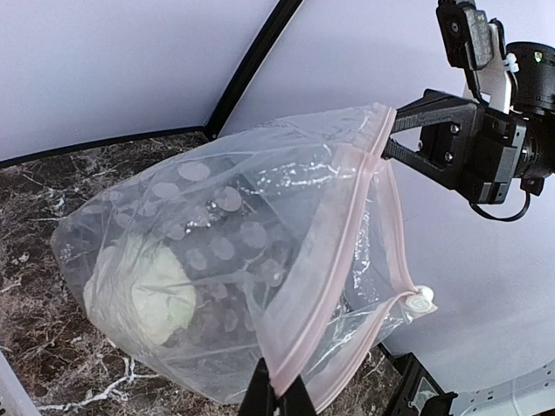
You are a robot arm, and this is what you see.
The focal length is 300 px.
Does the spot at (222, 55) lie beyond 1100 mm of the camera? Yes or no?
No.
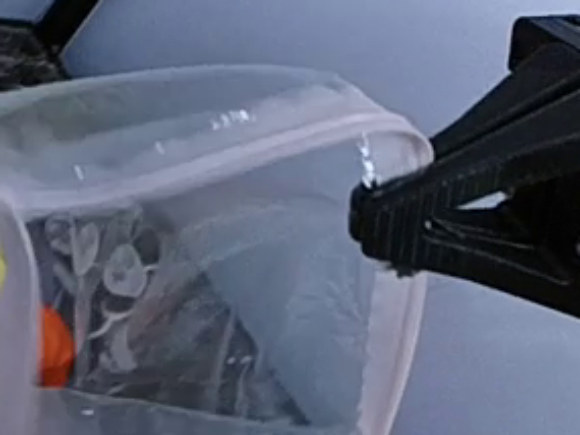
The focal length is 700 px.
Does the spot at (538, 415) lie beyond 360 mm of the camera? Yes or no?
Yes.
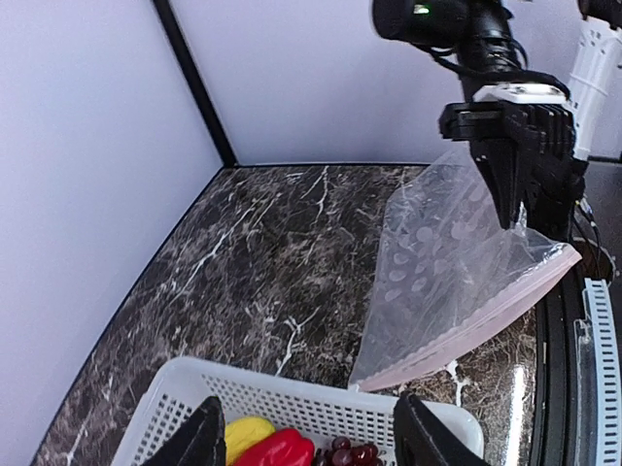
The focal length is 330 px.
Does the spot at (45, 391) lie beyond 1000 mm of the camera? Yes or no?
No.
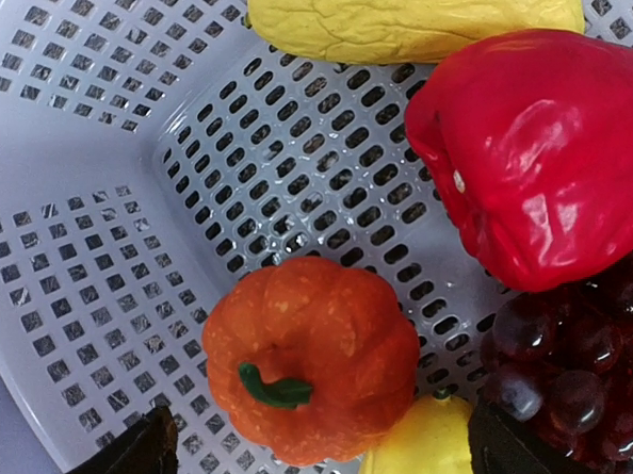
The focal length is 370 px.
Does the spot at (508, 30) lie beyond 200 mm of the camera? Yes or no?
No.
